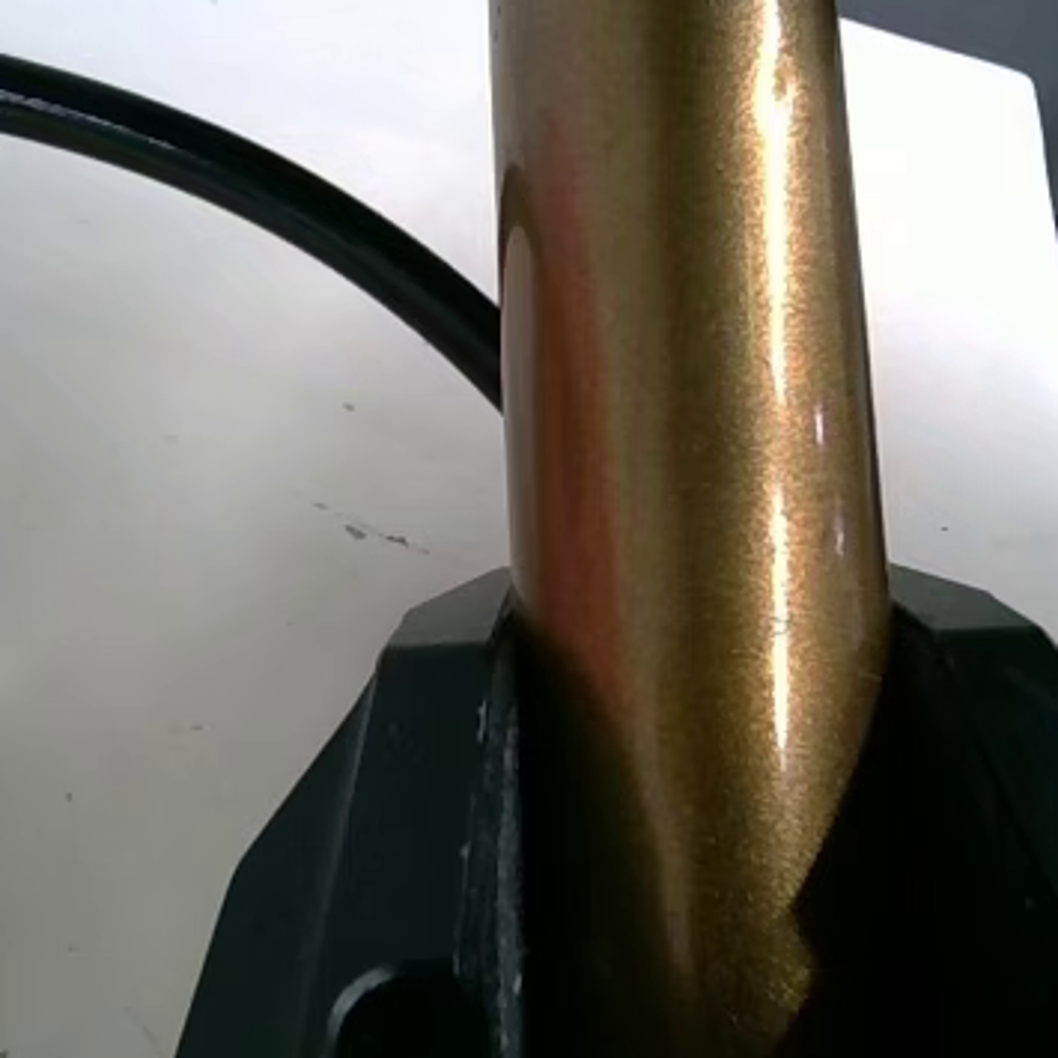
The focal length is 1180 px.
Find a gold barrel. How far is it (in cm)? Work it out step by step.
Pixel: (701, 585)
Opposite edges: (511, 483), (875, 469)
Size in pixels = √((875 - 511)² + (483 - 469)²) = 364 px
Real size ≈ 2.4 cm
Depth = focal length · real size / size in pixels = 1180 · 2.4 / 364 = 7.8 cm
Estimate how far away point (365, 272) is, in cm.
13.1
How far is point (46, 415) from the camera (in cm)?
23.5
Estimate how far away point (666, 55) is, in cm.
7.6
